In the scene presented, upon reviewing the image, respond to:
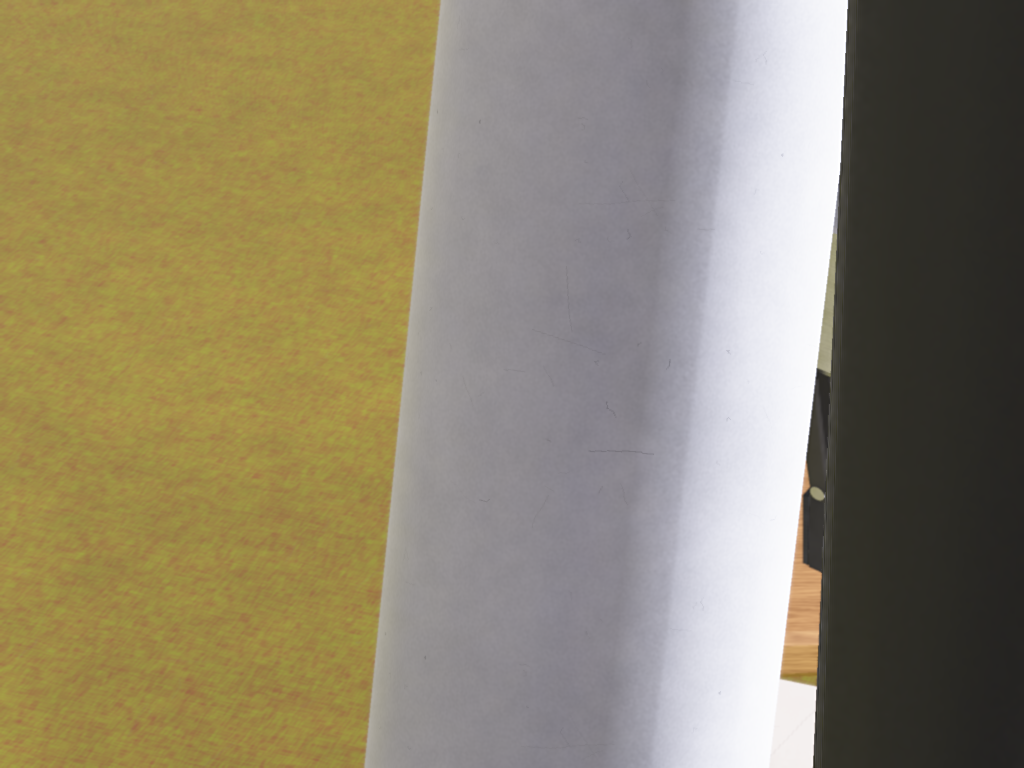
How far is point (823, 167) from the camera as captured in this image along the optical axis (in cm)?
62.1

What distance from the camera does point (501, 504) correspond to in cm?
61.3

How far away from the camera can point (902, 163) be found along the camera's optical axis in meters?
0.35

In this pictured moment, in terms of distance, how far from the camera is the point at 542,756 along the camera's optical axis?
61.7cm

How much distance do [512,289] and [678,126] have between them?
0.147 feet

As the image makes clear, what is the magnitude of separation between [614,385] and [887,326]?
0.24m

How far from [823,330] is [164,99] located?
3.10 meters

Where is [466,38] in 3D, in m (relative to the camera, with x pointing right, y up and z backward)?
(-0.009, 0.067, -0.615)

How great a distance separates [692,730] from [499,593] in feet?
0.15

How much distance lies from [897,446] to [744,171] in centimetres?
23.9

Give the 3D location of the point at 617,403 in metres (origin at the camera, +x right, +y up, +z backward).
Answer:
(0.020, -0.004, -0.606)

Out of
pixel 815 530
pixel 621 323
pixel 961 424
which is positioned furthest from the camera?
pixel 815 530

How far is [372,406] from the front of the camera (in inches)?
122.32

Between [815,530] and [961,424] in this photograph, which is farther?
[815,530]

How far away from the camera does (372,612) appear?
107.66 inches

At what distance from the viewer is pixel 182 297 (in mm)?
3334

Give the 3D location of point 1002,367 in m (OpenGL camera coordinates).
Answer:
(0.055, 0.002, -0.357)

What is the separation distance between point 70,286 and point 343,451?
485mm

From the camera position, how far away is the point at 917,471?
37.0 centimetres

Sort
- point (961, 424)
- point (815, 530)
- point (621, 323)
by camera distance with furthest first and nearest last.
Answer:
point (815, 530) > point (621, 323) > point (961, 424)

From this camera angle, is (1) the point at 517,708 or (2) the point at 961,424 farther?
(1) the point at 517,708

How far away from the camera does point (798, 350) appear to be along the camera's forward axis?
0.62 m
